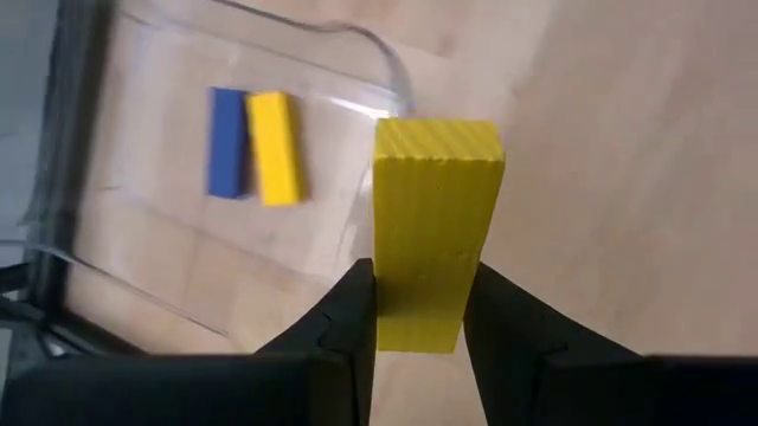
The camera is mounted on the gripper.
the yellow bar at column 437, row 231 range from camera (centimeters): 7.7
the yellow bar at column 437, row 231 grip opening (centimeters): 2.3
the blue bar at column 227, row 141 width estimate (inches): 1.1
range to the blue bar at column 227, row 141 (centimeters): 26.0
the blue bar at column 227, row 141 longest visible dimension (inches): 2.9
